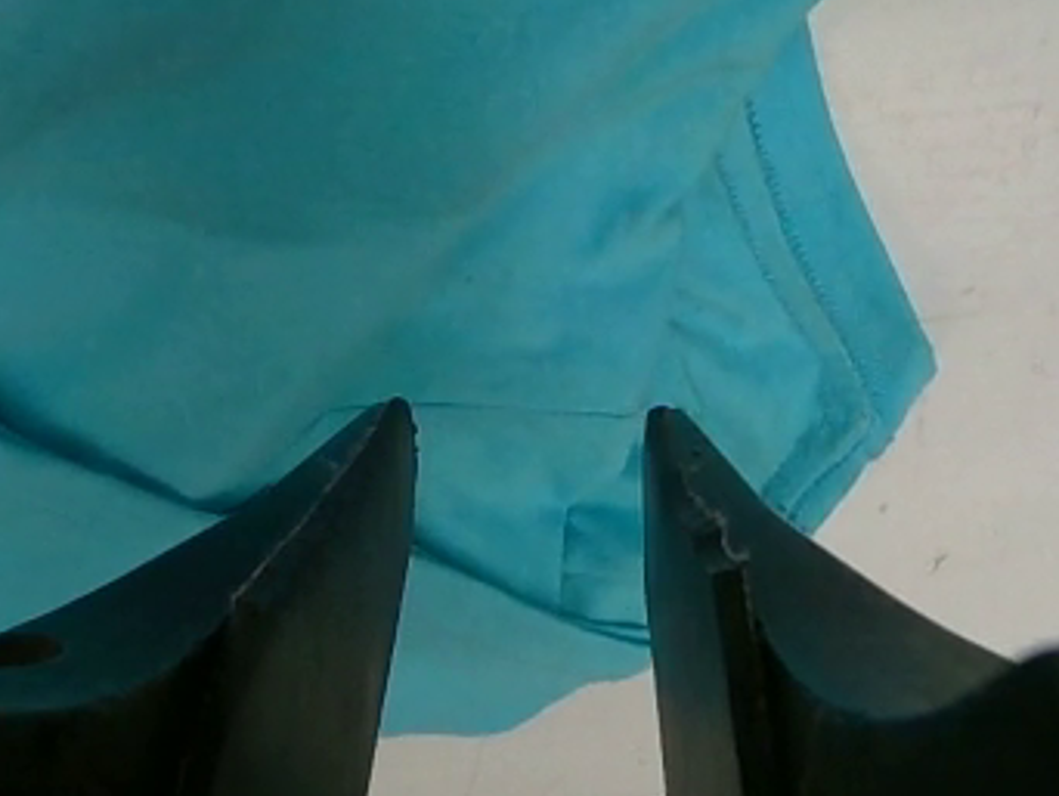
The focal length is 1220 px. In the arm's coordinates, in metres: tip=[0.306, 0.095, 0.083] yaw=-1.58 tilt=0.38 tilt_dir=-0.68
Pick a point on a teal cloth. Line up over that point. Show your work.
Teal cloth: at (35, 193)
Spot straight below the gripper: (457, 219)
Offset right in the image ≈ -0.061 m
Offset up in the image ≈ 0.011 m
Image right, in the arm's axes = (cos(yaw), sin(yaw)) = (cos(-1.58), sin(-1.58)) = (-0.009, -1.000)
Image up, in the arm's axes = (-sin(yaw), cos(yaw)) = (1.000, -0.009)
Move = offset right × image right + offset up × image up = -0.061 × (-0.009, -1.000) + 0.011 × (1.000, -0.009) = (0.012, 0.061) m
Goal = tip + move = (0.306, 0.095) + (0.012, 0.061) = (0.318, 0.156) m
Distance to move = √(0.012² + 0.061²) = 0.062 m
Already lined up (within 0.02 m)? 0.062 ≥ 0.02, so no
